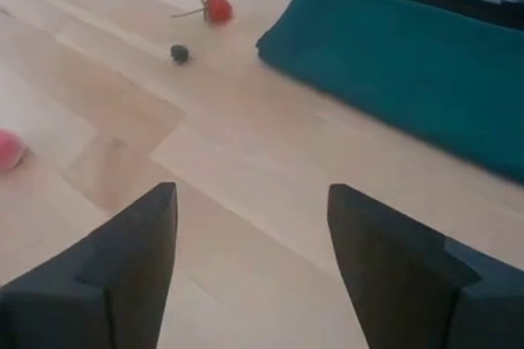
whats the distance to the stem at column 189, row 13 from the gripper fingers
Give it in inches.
12.3 in
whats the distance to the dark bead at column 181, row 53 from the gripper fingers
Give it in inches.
10.1 in
